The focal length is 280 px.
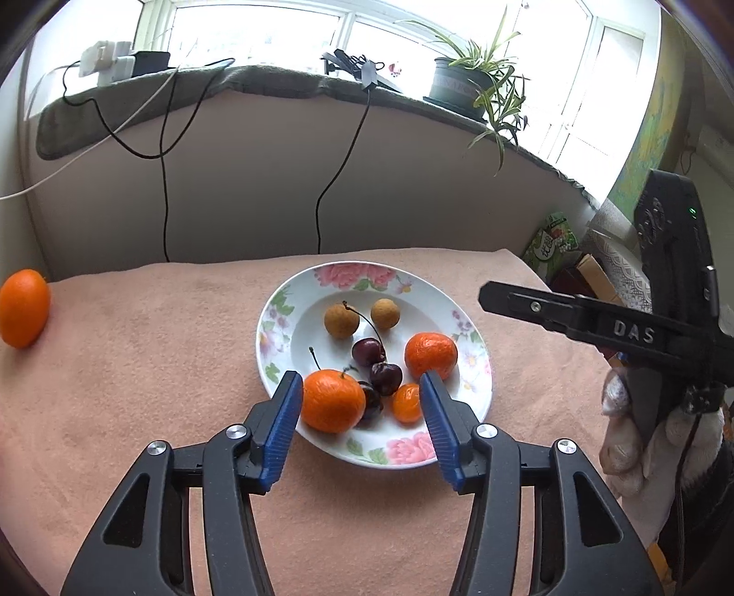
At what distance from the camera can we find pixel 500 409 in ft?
0.697

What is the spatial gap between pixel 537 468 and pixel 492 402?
0.583ft

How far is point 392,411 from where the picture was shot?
0.180 metres

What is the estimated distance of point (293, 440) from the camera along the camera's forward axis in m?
0.160

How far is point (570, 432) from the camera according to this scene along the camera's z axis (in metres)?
0.201

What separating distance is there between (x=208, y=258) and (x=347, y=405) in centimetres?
35.6

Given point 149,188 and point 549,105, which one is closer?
point 149,188

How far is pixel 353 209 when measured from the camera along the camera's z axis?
434mm

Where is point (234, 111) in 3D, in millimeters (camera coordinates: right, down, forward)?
(-155, -236, 258)

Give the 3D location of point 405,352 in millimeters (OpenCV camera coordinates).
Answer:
(33, 35, 207)

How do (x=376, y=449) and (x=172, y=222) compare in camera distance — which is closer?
(x=376, y=449)

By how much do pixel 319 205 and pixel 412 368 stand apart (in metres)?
0.300

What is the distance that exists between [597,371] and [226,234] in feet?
1.858

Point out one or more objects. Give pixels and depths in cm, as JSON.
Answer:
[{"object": "peach fleece cloth", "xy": [138, 390], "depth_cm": 14.4}]

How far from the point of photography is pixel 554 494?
0.147 feet

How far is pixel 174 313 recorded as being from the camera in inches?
7.76

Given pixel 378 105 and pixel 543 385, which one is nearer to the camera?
pixel 543 385

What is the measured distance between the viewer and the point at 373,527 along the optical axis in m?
0.127
